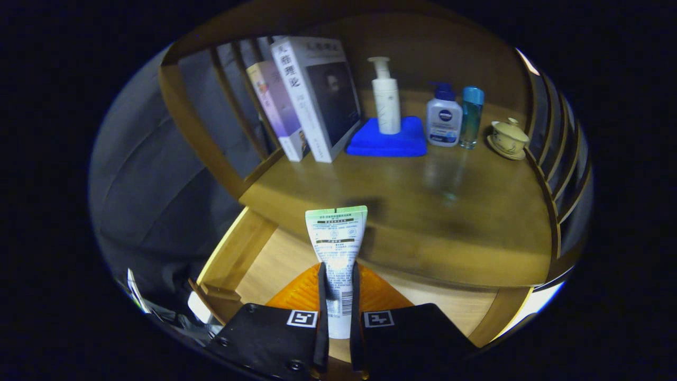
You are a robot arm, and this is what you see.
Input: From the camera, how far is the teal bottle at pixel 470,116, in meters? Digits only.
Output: 0.194
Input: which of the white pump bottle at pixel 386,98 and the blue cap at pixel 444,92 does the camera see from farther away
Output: white pump bottle
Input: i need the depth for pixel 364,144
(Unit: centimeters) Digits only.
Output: 28.1
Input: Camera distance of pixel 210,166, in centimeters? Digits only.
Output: 22.4
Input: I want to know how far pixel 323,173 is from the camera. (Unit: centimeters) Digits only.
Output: 28.2
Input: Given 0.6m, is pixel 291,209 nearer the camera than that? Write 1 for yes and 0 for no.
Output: 1
